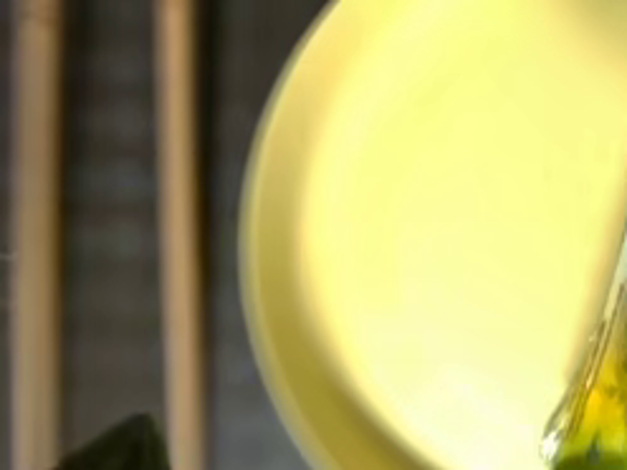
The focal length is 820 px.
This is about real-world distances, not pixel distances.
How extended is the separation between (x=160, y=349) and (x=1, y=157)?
7.8cm

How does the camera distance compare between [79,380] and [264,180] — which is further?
[79,380]

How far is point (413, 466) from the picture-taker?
0.761 feet

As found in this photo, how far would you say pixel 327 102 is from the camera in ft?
0.725

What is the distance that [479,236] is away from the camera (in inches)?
8.69

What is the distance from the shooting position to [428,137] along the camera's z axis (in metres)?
0.222

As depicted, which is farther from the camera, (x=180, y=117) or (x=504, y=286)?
(x=180, y=117)

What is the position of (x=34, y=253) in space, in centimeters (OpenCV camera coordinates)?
(-8.4, 0.5, 27.1)

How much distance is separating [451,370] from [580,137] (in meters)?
0.073

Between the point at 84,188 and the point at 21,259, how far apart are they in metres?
0.031

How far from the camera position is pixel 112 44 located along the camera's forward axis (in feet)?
0.837

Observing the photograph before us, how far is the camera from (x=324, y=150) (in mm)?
226

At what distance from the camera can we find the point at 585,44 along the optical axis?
20.4 cm

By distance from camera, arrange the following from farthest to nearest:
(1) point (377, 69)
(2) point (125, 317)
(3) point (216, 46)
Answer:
1. (2) point (125, 317)
2. (3) point (216, 46)
3. (1) point (377, 69)

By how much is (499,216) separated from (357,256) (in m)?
0.041

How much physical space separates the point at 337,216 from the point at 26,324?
10.9 cm

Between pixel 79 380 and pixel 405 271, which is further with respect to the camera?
pixel 79 380

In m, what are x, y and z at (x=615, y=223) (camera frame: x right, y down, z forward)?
(0.080, -0.003, 0.208)

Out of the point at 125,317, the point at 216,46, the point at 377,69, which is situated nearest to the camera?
the point at 377,69

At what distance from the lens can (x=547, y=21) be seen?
0.205 metres

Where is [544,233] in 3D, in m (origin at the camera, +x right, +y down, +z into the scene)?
(0.062, 0.000, 0.214)

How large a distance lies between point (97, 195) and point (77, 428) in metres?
0.073

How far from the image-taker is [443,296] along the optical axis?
0.741ft
